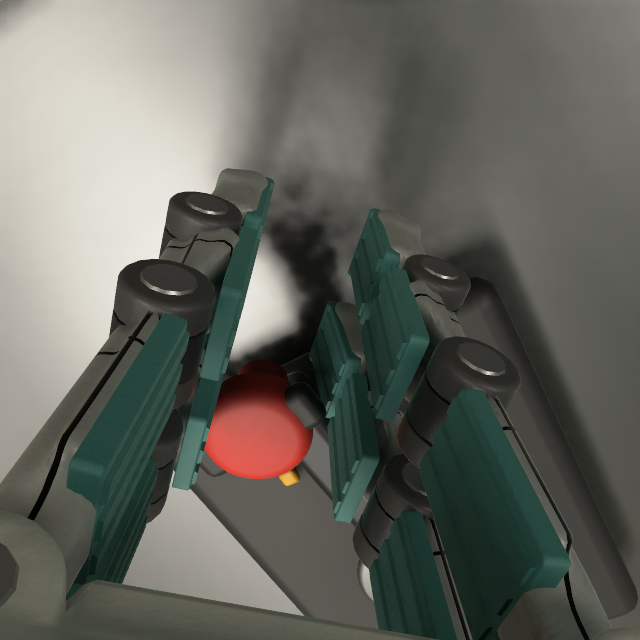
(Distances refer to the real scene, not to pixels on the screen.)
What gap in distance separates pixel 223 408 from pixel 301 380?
0.037 m

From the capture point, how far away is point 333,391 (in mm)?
151

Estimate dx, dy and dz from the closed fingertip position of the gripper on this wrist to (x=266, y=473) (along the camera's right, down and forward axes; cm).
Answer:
(-0.8, 4.1, 0.4)

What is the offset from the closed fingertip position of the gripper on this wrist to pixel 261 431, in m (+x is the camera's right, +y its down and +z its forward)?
(-0.008, 0.029, -0.003)

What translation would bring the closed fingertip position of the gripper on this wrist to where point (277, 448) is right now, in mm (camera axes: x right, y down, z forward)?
(-5, 34, 0)

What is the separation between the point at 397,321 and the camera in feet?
0.366

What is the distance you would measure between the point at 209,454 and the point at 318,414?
0.095ft

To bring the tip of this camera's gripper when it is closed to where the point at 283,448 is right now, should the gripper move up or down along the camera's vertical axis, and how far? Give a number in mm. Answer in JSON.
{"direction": "down", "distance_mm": 34}

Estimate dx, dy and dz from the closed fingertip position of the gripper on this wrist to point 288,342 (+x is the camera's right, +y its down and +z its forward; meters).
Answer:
(-0.005, 0.010, 0.060)

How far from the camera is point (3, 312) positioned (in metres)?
0.202

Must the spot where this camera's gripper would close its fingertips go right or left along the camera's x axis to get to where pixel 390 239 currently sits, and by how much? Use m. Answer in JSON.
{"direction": "right", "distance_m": 0.022}

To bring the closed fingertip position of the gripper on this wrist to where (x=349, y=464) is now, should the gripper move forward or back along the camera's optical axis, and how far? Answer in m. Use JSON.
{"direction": "back", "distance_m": 0.024}

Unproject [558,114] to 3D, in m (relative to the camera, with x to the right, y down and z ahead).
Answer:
(0.067, -0.058, 0.173)

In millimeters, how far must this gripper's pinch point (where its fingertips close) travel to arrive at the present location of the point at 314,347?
25

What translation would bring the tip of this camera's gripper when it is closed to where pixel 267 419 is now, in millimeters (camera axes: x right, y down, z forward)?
(-7, 26, -4)

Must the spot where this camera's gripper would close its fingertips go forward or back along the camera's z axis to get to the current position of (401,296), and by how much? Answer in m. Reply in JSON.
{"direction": "back", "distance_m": 0.033}

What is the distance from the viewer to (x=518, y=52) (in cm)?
16.5

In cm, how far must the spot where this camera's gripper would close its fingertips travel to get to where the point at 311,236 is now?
4.8

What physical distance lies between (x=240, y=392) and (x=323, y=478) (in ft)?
0.176

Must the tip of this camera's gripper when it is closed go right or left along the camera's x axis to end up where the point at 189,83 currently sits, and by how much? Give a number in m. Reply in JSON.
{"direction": "left", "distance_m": 0.030}
